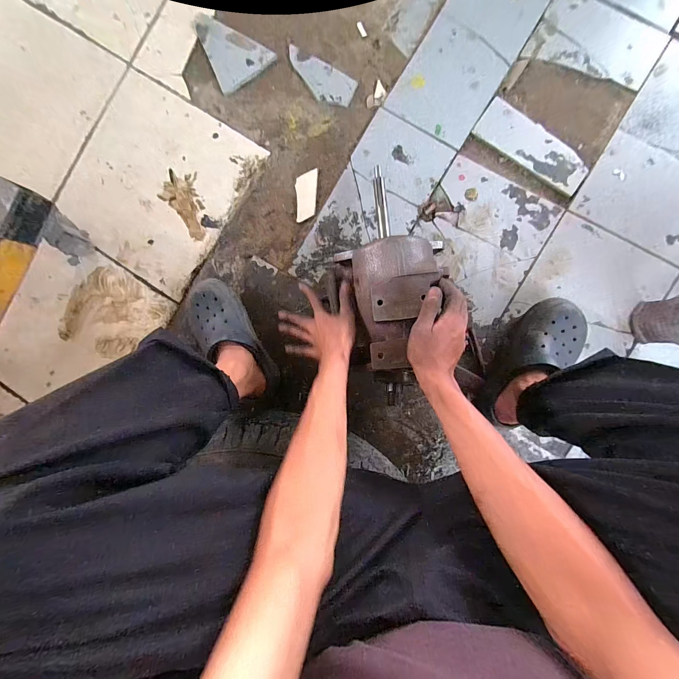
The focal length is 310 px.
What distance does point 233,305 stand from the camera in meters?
0.63

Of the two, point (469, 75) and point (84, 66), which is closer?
point (469, 75)

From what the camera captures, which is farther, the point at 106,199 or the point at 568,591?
the point at 106,199

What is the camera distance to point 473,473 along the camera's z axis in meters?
0.34

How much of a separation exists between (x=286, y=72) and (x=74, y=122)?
1.705 feet

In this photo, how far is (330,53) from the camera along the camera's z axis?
68.0 cm

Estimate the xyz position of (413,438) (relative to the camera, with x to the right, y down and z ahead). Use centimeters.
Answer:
(15.9, 21.1, 65.6)

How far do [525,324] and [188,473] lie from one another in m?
0.63

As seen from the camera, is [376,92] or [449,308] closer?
[449,308]

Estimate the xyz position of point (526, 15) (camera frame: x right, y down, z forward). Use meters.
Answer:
(0.383, -0.663, 0.631)

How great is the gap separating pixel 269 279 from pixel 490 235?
18.82 inches

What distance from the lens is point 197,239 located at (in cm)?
70.3

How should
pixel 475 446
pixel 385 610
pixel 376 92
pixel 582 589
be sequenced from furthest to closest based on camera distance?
pixel 376 92
pixel 475 446
pixel 385 610
pixel 582 589

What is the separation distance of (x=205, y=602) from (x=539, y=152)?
0.93m

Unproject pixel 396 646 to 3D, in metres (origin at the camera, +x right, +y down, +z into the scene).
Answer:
(0.047, 0.256, 0.257)

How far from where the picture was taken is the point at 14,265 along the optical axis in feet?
1.97

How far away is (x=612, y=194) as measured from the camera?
0.62 meters

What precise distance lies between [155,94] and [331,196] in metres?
0.48

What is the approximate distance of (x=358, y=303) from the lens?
502mm

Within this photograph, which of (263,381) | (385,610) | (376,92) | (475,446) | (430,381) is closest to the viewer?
(385,610)

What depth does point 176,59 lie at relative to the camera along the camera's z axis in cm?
70.0

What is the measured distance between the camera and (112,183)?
722 millimetres

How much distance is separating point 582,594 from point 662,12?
1.05 metres
